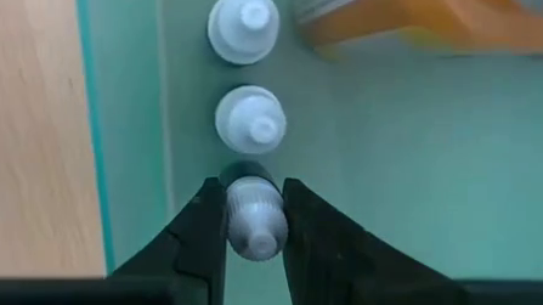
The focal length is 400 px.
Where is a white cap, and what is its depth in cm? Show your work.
Pixel: (242, 29)
Endpoints: (208, 27), (278, 27)
Apparent span = 278 - 208 = 70 px
Actual span ≈ 1.9 cm
Distance = focal length × actual span / apparent span = 400 × 1.9 / 70 = 10.9 cm
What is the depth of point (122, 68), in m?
0.128
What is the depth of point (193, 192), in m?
0.136
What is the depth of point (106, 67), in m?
0.128
